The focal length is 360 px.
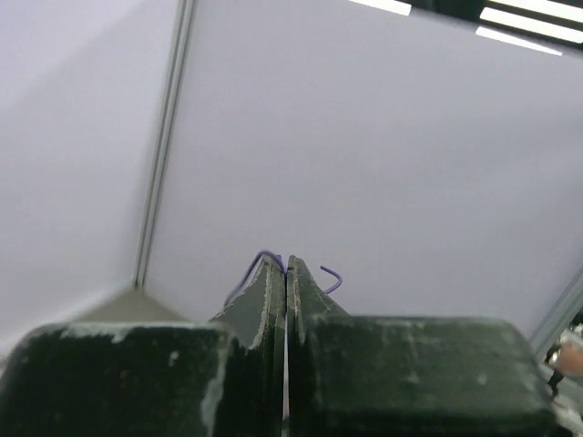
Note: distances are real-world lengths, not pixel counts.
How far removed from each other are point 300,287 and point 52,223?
0.878m

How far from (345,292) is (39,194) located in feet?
2.337

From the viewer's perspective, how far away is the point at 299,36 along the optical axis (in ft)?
2.529

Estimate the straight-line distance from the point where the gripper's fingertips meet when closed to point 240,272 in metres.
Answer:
0.864

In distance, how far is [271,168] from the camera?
87.5cm

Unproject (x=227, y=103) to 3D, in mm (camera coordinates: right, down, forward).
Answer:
(-161, -289, 879)

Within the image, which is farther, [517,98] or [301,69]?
[301,69]

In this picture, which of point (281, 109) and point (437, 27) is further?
point (281, 109)

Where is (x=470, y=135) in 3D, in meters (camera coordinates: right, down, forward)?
(0.342, -0.164, 0.682)

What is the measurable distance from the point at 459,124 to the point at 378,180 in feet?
0.628

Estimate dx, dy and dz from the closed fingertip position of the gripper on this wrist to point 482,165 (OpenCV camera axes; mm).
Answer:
(370, -125, 537)

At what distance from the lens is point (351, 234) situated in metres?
0.833

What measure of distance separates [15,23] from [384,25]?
64.8 cm

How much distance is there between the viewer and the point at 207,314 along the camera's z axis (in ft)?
3.536

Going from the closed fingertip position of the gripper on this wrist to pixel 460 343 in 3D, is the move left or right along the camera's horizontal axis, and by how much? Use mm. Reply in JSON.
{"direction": "right", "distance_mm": 19}

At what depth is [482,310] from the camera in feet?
2.487

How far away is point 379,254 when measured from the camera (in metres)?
0.817

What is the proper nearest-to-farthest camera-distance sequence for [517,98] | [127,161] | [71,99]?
1. [517,98]
2. [71,99]
3. [127,161]

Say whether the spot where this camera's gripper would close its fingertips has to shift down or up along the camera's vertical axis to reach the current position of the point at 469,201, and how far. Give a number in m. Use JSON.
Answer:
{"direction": "up", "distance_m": 0.056}

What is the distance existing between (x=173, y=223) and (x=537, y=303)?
3.012 ft

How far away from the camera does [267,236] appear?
3.036 ft

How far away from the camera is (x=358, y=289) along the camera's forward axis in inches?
33.86

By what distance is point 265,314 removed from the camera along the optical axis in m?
0.086

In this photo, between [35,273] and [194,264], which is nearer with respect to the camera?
[35,273]

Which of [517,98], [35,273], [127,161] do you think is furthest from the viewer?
[127,161]

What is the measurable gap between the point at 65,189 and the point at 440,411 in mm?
928

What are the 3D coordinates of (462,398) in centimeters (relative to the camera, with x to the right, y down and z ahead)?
(1.4, 1.5, 3.0)
